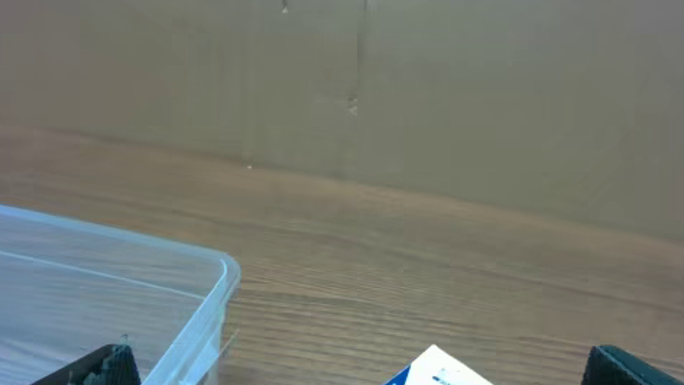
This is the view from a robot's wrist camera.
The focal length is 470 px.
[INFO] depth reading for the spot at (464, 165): 61.7 centimeters
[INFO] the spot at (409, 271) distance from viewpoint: 46.6 centimeters
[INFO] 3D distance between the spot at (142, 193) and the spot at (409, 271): 32.6 centimeters
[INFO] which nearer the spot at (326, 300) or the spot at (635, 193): the spot at (326, 300)
